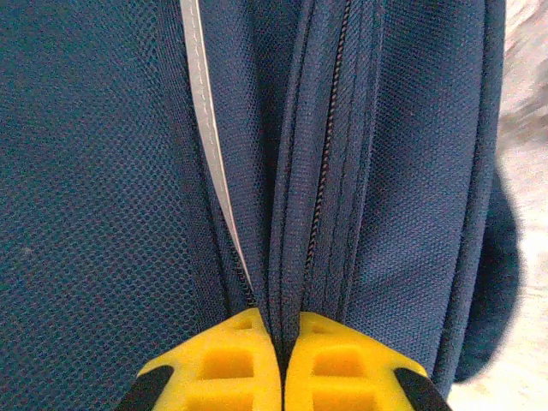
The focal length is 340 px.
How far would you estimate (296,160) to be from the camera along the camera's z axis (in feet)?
0.27

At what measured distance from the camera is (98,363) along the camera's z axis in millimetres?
98

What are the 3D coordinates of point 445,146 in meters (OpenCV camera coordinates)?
(0.055, -0.019, 0.106)

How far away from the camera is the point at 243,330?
79mm

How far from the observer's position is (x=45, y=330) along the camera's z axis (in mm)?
98

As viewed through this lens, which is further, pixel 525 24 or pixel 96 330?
pixel 525 24

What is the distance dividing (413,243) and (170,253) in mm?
76

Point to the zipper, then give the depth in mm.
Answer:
[324,198], 92 mm

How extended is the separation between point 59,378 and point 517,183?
0.899ft

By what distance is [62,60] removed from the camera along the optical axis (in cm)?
11.2

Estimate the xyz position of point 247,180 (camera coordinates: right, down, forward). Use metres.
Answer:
(-0.007, -0.007, 0.089)

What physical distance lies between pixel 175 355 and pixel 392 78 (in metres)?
0.11

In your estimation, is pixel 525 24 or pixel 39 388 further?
pixel 525 24

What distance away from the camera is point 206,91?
0.299 ft

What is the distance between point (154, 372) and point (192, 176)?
0.06 m

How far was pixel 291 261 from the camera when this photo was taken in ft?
0.27

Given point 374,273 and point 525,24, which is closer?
point 374,273

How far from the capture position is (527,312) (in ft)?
0.74
